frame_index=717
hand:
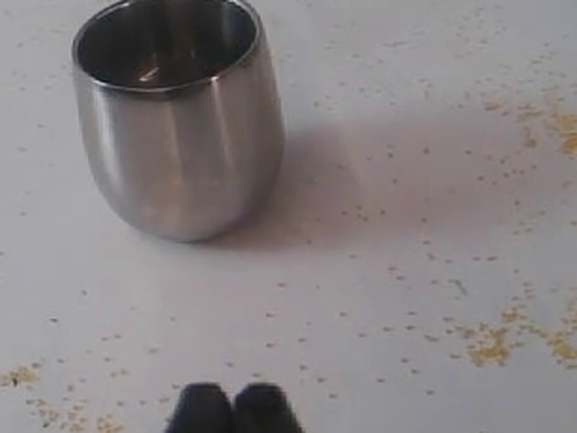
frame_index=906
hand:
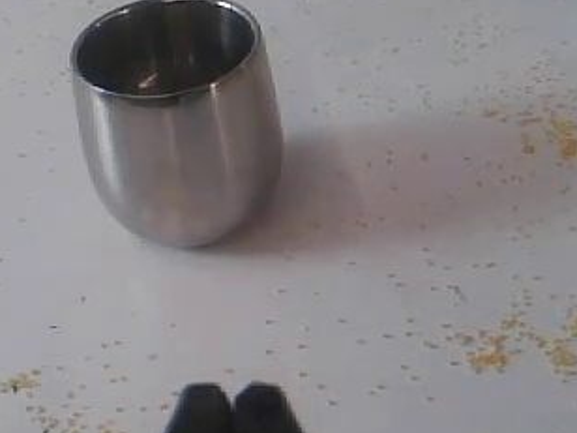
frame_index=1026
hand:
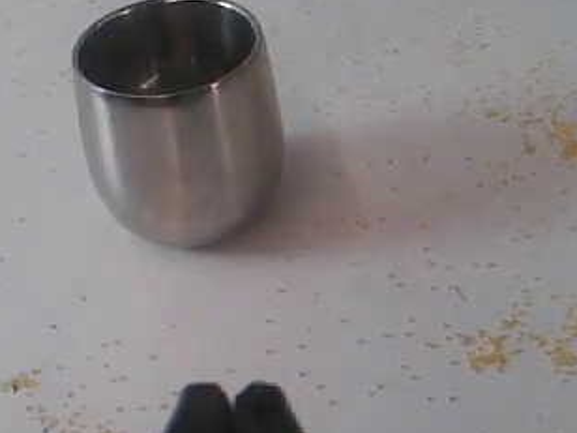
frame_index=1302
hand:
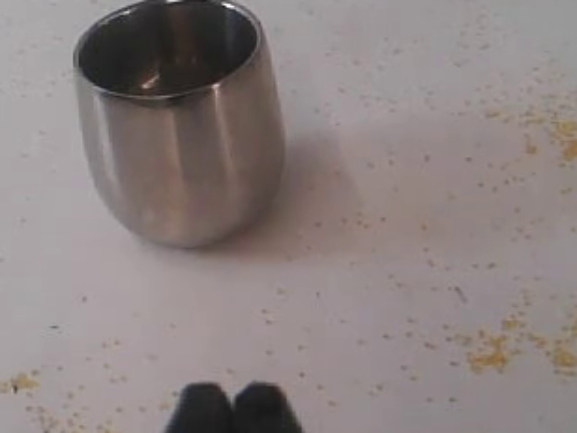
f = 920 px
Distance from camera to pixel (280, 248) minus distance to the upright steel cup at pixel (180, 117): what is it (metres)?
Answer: ~0.046 meters.
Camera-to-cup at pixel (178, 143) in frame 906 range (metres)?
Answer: ~0.310 meters.
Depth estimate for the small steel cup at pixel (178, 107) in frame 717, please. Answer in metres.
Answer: ~0.300 meters.
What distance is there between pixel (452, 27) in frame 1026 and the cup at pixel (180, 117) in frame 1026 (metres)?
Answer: ~0.200 meters.
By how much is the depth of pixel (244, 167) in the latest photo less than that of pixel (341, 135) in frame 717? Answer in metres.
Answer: 0.065 meters.
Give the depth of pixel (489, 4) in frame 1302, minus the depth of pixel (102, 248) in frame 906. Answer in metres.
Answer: 0.115 meters.
